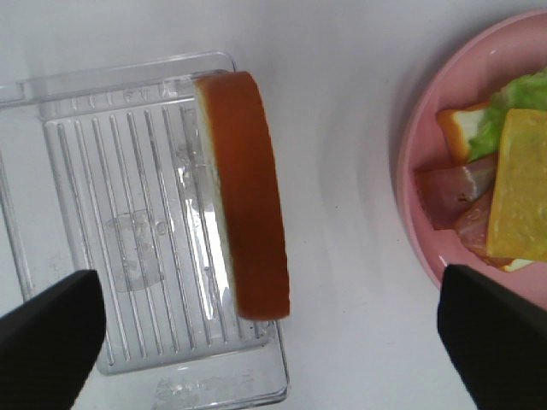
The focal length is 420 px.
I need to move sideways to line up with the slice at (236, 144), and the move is 1cm left.
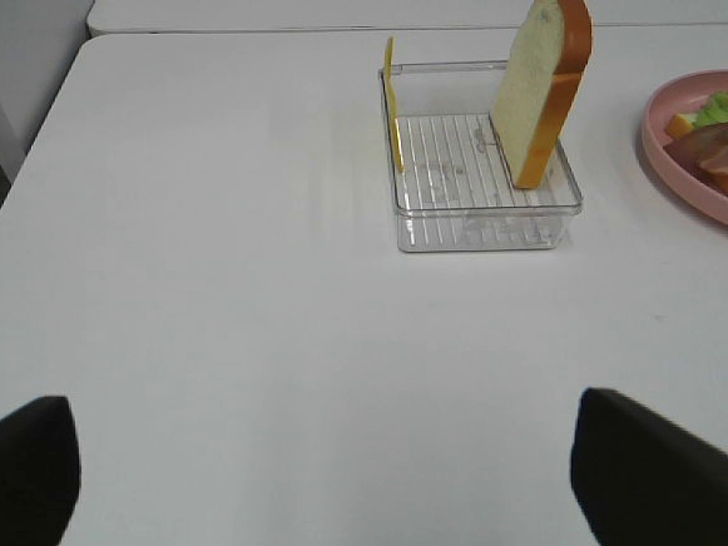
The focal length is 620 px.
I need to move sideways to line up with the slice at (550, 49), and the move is 17cm right.
